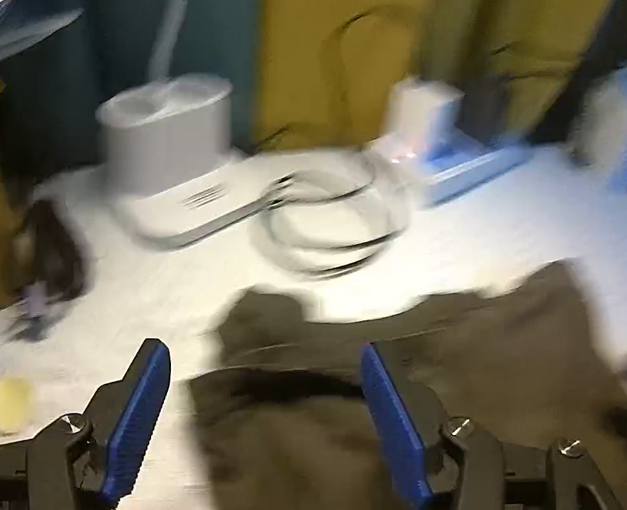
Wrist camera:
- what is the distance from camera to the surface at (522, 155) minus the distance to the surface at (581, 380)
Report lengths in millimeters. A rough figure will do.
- 253mm.
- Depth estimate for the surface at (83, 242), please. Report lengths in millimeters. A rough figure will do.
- 232mm.
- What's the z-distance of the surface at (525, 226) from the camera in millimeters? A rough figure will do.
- 332mm.
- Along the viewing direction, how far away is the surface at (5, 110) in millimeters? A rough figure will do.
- 209mm.
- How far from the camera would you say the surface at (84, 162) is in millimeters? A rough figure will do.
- 280mm.
